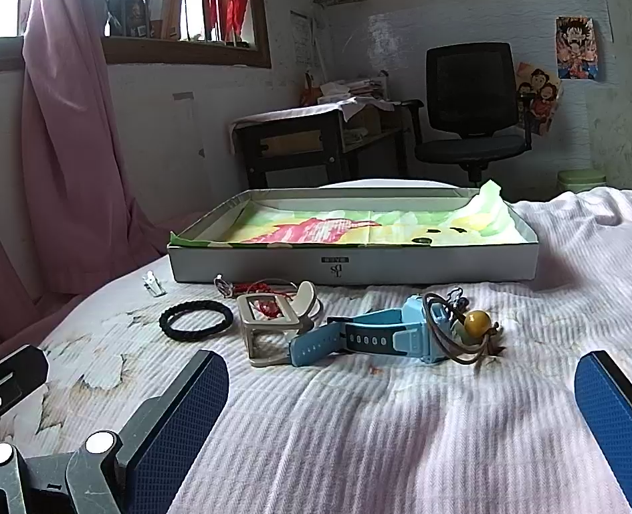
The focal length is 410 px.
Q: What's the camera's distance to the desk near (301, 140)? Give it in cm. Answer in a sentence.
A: The camera is separated from the desk near (301, 140) by 129.9 cm.
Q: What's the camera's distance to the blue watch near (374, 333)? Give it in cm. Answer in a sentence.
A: The camera is separated from the blue watch near (374, 333) by 25.4 cm.
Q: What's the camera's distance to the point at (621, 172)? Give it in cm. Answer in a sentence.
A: The camera is separated from the point at (621, 172) by 182.9 cm.
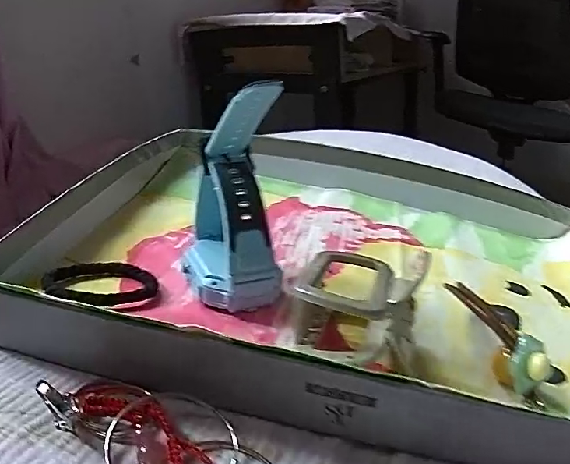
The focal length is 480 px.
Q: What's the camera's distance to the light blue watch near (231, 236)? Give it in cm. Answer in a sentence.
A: The camera is separated from the light blue watch near (231, 236) by 20.7 cm.
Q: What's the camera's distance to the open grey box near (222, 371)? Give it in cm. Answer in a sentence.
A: The camera is separated from the open grey box near (222, 371) by 15.4 cm.
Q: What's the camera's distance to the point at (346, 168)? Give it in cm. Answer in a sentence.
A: The camera is separated from the point at (346, 168) by 37.2 cm.
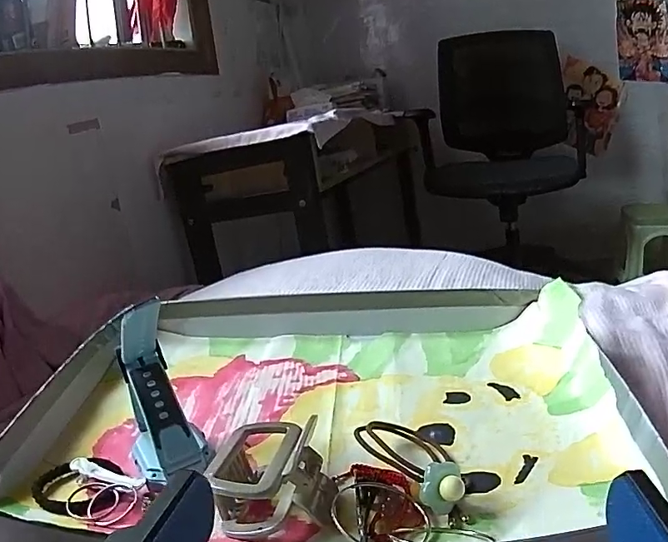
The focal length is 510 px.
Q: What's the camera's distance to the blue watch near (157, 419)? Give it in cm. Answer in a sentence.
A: The camera is separated from the blue watch near (157, 419) by 23.7 cm.
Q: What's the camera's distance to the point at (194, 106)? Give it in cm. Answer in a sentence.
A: The camera is separated from the point at (194, 106) by 133.4 cm.
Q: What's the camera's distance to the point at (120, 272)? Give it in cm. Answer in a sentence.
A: The camera is separated from the point at (120, 272) by 104.1 cm.
